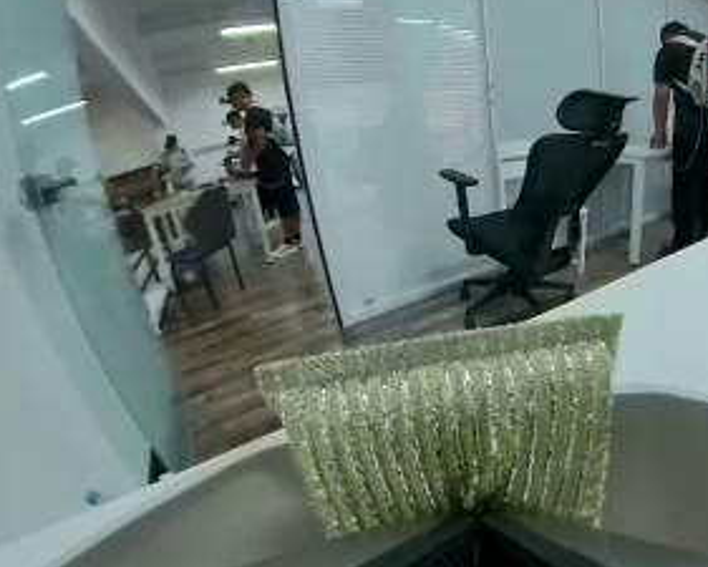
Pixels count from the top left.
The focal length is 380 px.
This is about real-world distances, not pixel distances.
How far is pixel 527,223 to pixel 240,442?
That's roughly 146.8 cm.
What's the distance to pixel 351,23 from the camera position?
Pixel 351,23 sits about 174.8 cm away.
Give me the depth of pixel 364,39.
178.7 cm or so.
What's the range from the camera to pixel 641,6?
Pixel 641,6 sits about 220.6 cm away.
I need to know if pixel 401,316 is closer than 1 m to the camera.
no
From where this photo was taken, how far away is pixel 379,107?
I'd say 191.6 cm.
